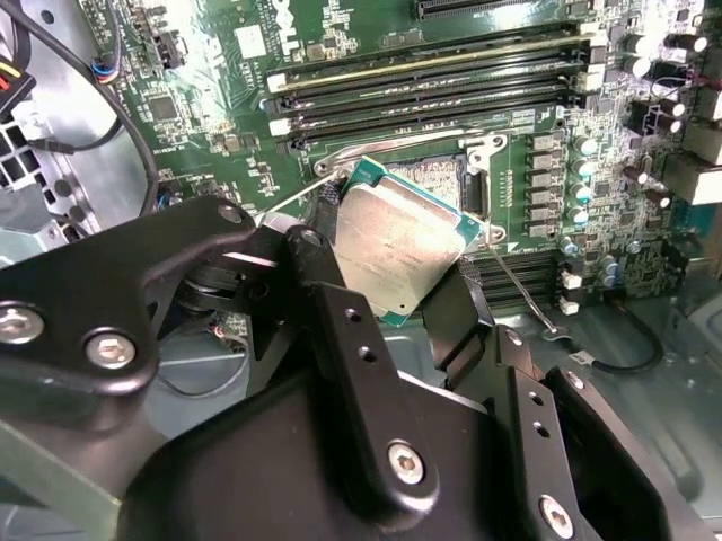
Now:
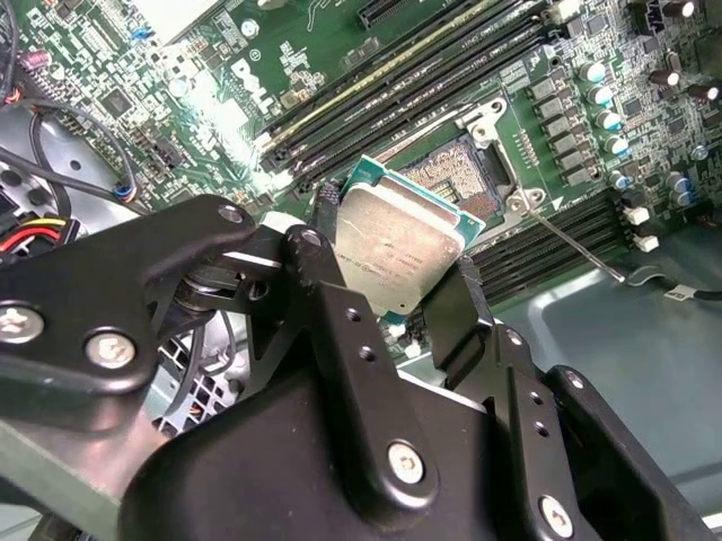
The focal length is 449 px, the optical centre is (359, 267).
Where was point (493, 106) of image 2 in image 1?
[495, 140]
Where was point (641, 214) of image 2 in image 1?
[574, 281]
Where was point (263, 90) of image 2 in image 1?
[293, 31]
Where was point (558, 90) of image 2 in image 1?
[553, 149]
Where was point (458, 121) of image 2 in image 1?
[461, 140]
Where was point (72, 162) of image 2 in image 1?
[44, 12]
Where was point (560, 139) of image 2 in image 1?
[537, 192]
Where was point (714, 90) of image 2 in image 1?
[666, 200]
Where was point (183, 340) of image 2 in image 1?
hidden
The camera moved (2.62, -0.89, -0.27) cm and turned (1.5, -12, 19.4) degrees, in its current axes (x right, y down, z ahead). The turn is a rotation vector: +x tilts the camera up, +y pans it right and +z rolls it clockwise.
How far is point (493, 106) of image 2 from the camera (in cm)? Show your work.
In image 1: (495, 140)
Lens distortion: small
Without the rotation = (495, 140) rotated by (-1.5, 12, -19.4) degrees = (549, 86)
Disparity in x = 549 − 493 = 56 px
Pixels from centre = 549 − 359 = 190 px
Depth = (focal length × move right − pixels from centre × move ahead) ÷ disparity = (449 × 2.62 − 190 × (-0.27)) ÷ 56 = (1176.38 − (-51.3)) ÷ 56 = 1227.68 ÷ 56 = 21.9 cm
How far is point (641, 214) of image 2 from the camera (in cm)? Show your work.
In image 1: (574, 281)
Lens distortion: small
Without the rotation = (574, 281) rotated by (-1.5, 12, -19.4) degrees = (695, 196)
Disparity in x = 695 − 641 = 54 px
Pixels from centre = 695 − 359 = 336 px
Depth = (focal length × move right − pixels from centre × move ahead) ÷ disparity = (449 × 2.62 − 336 × (-0.27)) ÷ 54 = (1176.38 − (-90.72)) ÷ 54 = 1267.1 ÷ 54 = 23.5 cm
